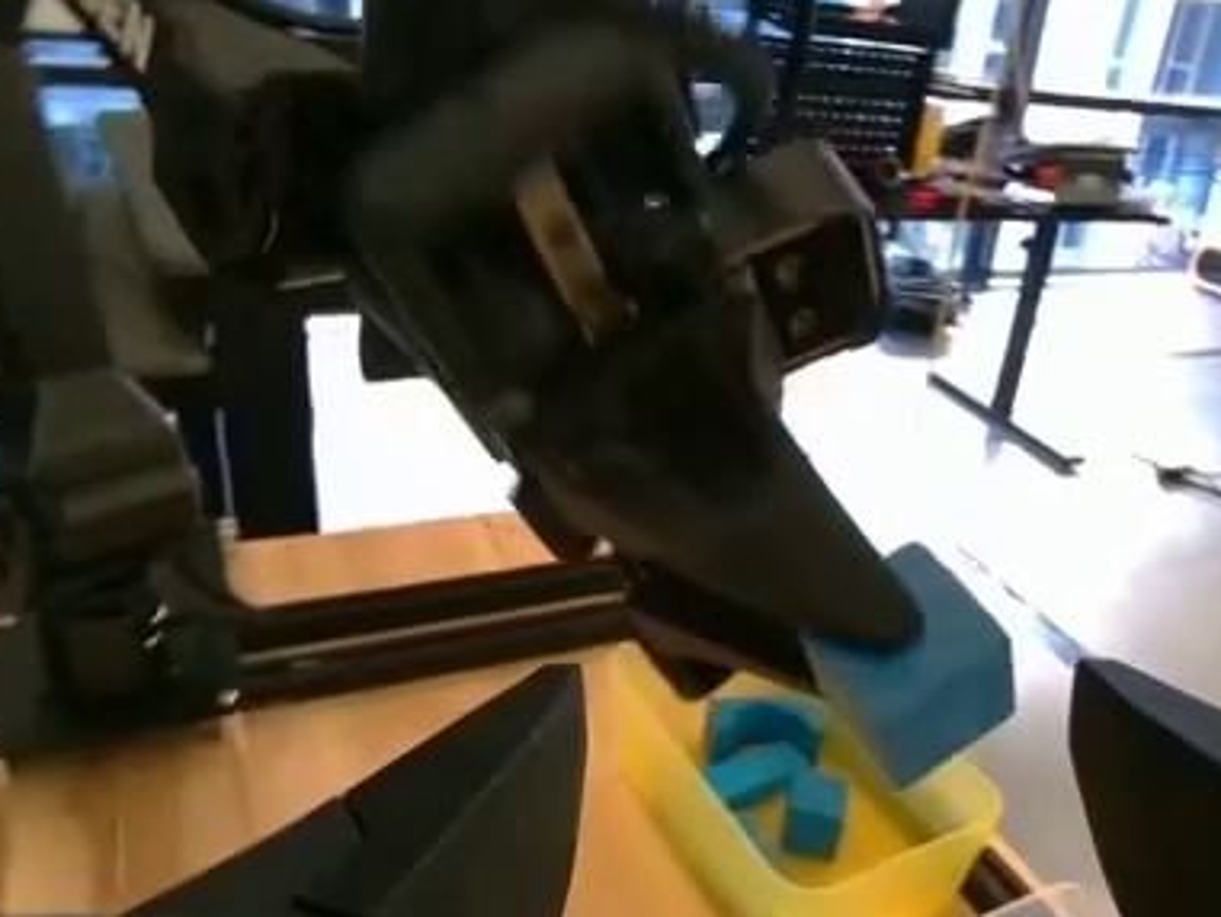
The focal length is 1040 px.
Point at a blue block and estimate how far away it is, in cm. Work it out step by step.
Position in the image: (818, 796)
Edges: (808, 858), (822, 773)
Apparent size = √((822 − 808)² + (858 − 773)²) = 86 px
Real size ≈ 4.3 cm
Depth = focal length × real size / apparent size = 1040 × 4.3 / 86 = 52.0 cm
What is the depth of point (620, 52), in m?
0.197
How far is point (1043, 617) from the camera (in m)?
2.455
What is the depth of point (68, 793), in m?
0.502
